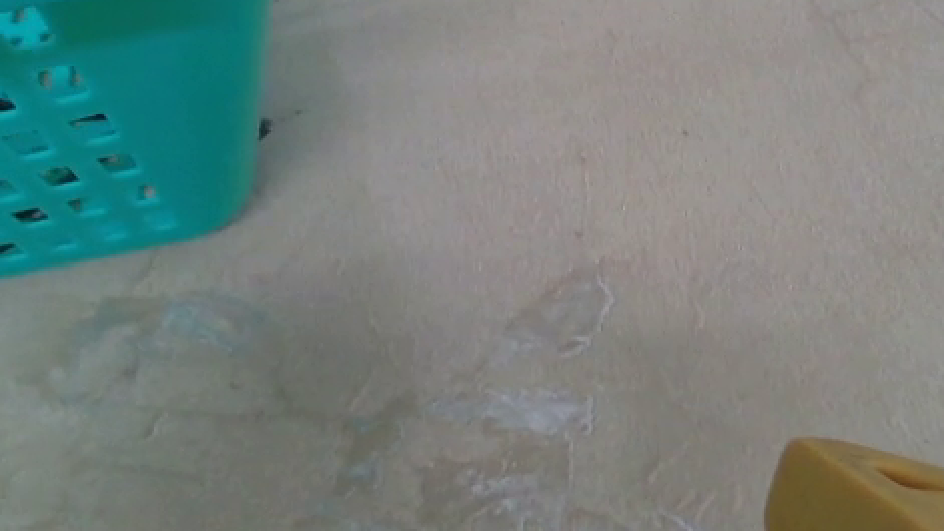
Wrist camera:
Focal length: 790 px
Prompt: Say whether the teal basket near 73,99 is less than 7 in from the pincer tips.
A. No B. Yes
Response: B

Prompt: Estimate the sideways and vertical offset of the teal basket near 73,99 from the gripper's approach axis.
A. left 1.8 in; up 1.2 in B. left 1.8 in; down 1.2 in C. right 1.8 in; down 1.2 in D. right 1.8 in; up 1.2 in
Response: A

